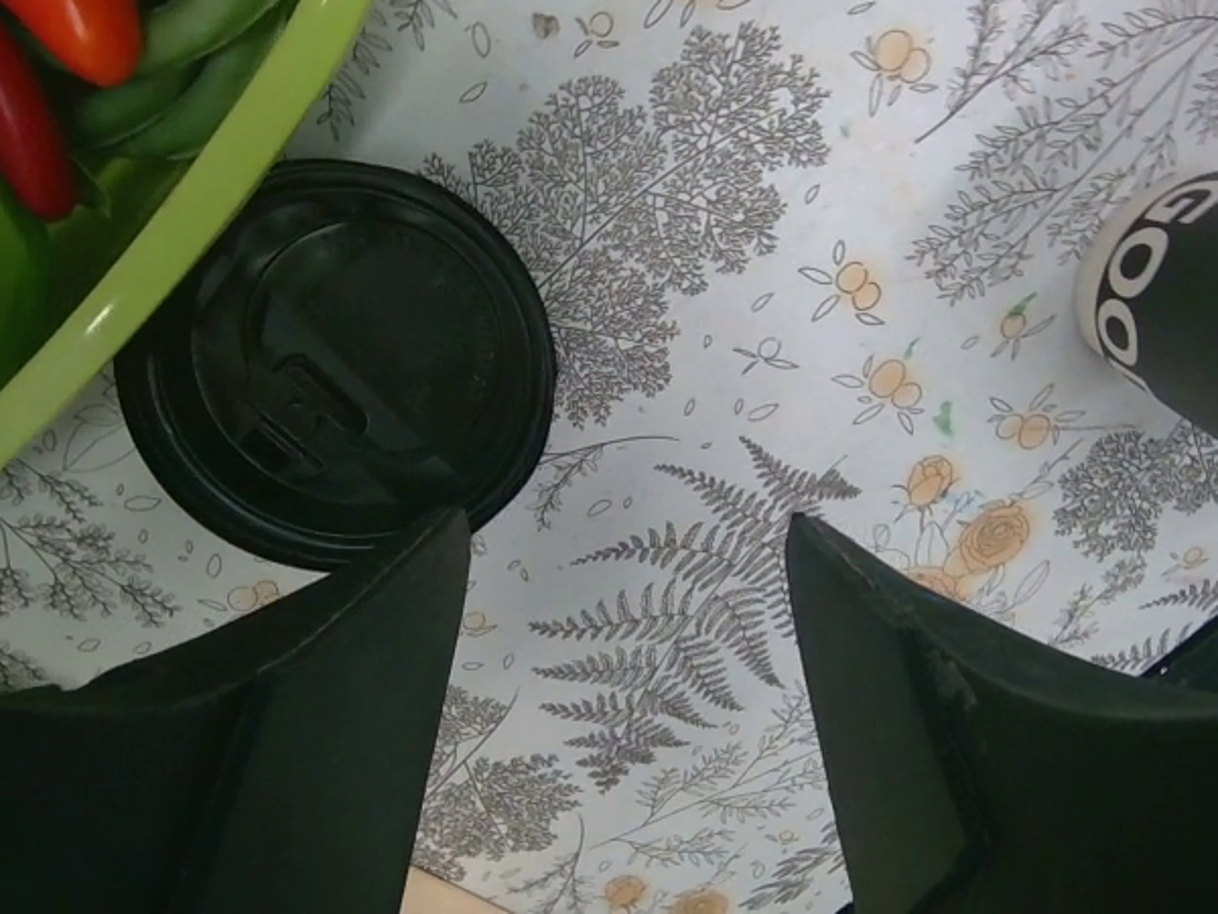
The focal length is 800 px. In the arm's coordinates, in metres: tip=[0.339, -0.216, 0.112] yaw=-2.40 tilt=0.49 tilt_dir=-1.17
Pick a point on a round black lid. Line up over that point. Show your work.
Round black lid: pixel (346, 376)
Going straight down, the gripper lands at: (574, 369)
Offset right in the picture ≈ -0.059 m
Offset up in the picture ≈ 0.011 m
Picture right, in the arm's axes = (cos(yaw), sin(yaw)) = (cos(-2.40), sin(-2.40)) = (-0.737, -0.675)
Picture up, in the arm's axes = (-sin(yaw), cos(yaw)) = (0.675, -0.737)
Move = offset right × picture right + offset up × picture up = -0.059 × (-0.737, -0.675) + 0.011 × (0.675, -0.737) = (0.051, 0.032) m
Goal = tip + move = (0.339, -0.216) + (0.051, 0.032) = (0.390, -0.184) m
Length of the move = √(0.051² + 0.032²) = 0.060 m
Lined up before the move (within 0.02 m)? 0.060 ≥ 0.02, so no
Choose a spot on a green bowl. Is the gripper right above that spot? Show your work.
Green bowl: pixel (173, 208)
Going straight down, the gripper lands at: (574, 369)
Offset right in the picture ≈ -0.071 m
Offset up in the picture ≈ 0.058 m
Picture right, in the arm's axes = (cos(yaw), sin(yaw)) = (cos(-2.40), sin(-2.40)) = (-0.737, -0.675)
Picture up, in the arm's axes = (-sin(yaw), cos(yaw)) = (0.675, -0.737)
Move = offset right × picture right + offset up × picture up = -0.071 × (-0.737, -0.675) + 0.058 × (0.675, -0.737) = (0.091, 0.005) m
Goal = tip + move = (0.339, -0.216) + (0.091, 0.005) = (0.430, -0.211) m
Length of the move = √(0.091² + 0.005²) = 0.091 m
Lined up (within 0.02 m)? 0.091 ≥ 0.02, so no
